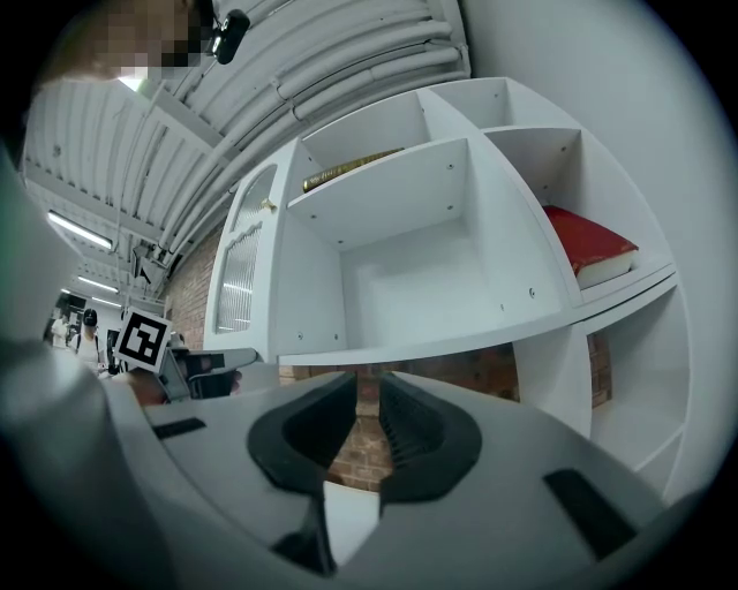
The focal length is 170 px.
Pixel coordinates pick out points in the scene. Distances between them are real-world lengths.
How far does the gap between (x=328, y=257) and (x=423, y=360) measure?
386 mm

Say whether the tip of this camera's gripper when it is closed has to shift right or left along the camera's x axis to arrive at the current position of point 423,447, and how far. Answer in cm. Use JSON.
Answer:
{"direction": "right", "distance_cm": 3.5}

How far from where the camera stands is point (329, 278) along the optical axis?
1.515ft

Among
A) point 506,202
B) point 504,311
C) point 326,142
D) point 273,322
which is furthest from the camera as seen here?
point 326,142

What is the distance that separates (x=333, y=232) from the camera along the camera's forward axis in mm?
450

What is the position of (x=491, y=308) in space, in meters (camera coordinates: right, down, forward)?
(0.285, 0.041, 0.353)

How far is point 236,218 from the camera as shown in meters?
0.481

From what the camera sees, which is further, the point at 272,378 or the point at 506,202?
the point at 272,378

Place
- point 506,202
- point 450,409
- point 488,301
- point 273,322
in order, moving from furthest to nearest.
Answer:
point 488,301 → point 273,322 → point 506,202 → point 450,409

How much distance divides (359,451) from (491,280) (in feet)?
2.016

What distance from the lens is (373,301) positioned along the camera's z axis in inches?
18.76

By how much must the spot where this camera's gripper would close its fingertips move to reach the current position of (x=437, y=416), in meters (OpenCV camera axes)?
(0.038, 0.003, -0.042)

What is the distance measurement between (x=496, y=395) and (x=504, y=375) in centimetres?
5.8

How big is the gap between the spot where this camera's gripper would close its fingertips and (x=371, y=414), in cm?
46.9

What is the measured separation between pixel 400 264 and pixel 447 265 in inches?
4.92

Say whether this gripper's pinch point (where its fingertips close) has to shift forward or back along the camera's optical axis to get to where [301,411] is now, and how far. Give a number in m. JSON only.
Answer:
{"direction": "back", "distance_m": 0.050}

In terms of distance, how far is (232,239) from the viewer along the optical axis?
410mm

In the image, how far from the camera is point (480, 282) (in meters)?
0.377

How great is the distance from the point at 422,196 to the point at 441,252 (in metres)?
0.153

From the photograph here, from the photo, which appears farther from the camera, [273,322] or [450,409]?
[273,322]

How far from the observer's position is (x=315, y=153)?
1.600 feet

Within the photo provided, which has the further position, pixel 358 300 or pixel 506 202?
pixel 358 300

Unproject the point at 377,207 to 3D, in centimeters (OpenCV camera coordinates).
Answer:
(2.1, -19.2, 38.3)

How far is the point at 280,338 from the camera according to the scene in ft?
0.881

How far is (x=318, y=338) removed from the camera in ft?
1.194

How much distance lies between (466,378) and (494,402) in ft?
1.353

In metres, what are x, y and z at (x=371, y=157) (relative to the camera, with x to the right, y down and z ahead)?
(0.007, -0.265, 0.297)
